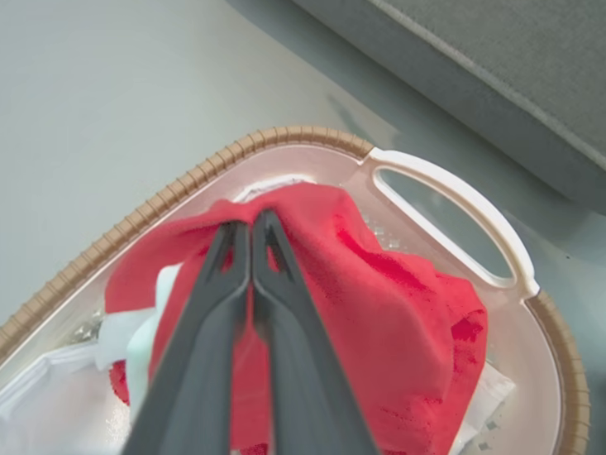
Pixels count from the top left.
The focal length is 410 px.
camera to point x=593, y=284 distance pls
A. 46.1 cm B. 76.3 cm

A

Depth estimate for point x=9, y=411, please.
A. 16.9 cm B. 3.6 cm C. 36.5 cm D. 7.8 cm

A

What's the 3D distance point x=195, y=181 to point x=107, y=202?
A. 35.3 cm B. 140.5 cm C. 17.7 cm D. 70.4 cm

C

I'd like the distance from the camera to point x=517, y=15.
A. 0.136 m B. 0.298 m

B

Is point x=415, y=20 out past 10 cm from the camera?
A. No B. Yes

B

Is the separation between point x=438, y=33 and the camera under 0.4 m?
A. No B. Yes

B

